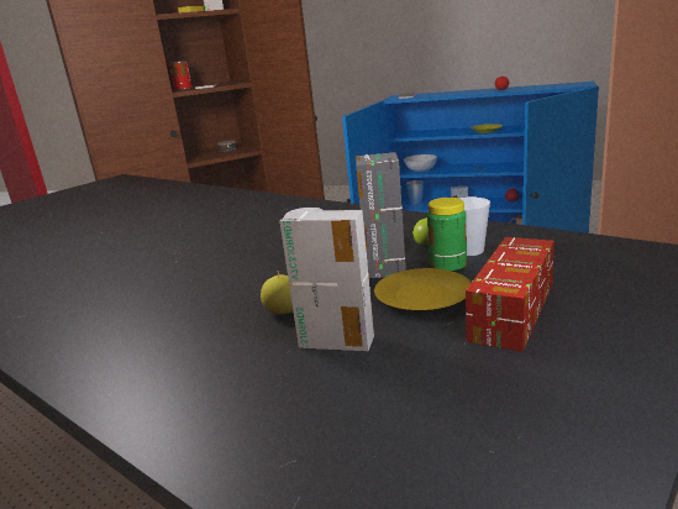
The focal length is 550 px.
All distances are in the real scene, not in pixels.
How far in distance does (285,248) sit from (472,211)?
15.64 inches

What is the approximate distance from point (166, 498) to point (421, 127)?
2.412 meters

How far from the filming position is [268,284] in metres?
0.835

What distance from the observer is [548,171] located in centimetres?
217.4

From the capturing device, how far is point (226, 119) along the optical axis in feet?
8.481

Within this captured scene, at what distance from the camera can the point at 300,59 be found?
207.0 centimetres

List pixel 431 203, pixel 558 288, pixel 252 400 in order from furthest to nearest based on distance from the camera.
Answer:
pixel 431 203 → pixel 558 288 → pixel 252 400

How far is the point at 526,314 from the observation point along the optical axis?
686mm

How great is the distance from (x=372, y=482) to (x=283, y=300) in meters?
0.362

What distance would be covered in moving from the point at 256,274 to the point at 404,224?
1.188 ft

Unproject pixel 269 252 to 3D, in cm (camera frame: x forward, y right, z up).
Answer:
(112.2, -14.0, 0.4)

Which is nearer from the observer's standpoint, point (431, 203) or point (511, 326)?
point (511, 326)

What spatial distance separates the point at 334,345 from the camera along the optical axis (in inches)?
29.07

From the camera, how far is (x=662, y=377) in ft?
2.005

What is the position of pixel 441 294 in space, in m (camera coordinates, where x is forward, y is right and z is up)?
(0.853, 0.160, -0.062)

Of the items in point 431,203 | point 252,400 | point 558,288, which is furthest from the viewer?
point 431,203

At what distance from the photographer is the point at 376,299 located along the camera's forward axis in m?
0.871

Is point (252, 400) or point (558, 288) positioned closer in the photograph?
point (252, 400)

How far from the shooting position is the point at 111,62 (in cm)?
203.5

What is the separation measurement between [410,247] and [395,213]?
0.176m

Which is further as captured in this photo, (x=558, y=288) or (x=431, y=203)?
(x=431, y=203)

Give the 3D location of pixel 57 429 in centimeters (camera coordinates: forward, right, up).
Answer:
(164.8, -83.9, -52.1)

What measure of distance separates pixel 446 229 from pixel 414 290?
0.118 metres
